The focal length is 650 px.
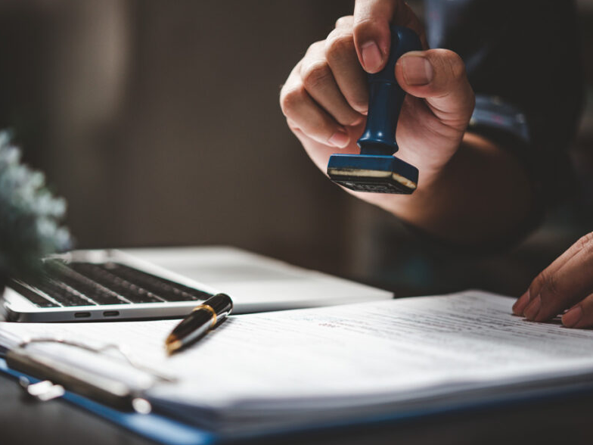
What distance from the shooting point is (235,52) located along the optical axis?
2090 millimetres

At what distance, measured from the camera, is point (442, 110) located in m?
0.60

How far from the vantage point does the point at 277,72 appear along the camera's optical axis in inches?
84.3

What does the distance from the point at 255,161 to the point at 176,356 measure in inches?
72.2

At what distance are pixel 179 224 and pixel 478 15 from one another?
1382 millimetres

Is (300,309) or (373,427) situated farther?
(300,309)

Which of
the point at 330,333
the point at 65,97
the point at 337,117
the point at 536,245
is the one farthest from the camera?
the point at 65,97

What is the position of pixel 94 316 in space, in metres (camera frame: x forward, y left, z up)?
(0.46, 0.15, -0.07)

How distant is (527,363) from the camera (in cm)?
34

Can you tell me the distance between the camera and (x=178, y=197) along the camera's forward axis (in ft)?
6.86

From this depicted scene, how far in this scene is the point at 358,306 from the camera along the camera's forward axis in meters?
0.52

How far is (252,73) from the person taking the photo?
212cm

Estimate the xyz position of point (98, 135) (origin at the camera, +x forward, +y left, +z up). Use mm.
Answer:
(2045, 631, 276)

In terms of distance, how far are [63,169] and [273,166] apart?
0.68 metres

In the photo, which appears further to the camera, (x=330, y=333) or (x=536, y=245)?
(x=536, y=245)

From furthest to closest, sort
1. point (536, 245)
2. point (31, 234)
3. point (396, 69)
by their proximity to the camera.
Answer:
point (536, 245) > point (396, 69) > point (31, 234)

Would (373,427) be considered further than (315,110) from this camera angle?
No

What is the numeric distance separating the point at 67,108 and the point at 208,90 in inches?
17.8

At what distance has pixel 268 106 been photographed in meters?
2.14

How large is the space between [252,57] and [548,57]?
4.34 ft

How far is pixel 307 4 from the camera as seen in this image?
2122mm

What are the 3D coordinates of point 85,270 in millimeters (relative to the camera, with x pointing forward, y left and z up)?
(648, 214, -49)

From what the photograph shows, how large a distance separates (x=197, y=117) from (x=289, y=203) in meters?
0.42
